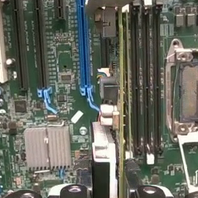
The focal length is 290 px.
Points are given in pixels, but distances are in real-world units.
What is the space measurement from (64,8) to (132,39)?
70mm

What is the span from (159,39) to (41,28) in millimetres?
113

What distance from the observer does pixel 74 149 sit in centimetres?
29.8

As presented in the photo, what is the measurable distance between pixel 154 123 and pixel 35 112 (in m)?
0.12

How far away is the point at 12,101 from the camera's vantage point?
0.29 meters

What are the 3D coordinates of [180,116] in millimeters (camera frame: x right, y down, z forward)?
(80, 17, 289)

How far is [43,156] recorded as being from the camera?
29.3 cm

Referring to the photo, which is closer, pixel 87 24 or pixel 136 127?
pixel 87 24

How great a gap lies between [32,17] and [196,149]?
0.690 ft

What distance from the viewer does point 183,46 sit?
10.87 inches

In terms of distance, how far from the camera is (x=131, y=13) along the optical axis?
264 millimetres

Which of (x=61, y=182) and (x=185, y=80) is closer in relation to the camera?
(x=185, y=80)

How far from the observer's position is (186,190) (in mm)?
310

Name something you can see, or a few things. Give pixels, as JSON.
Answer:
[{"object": "gpu", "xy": [104, 159]}]

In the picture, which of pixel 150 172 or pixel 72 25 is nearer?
pixel 72 25

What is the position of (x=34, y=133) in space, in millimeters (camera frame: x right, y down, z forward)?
(-64, 34, 286)

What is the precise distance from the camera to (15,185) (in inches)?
12.06

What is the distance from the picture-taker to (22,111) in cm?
28.7
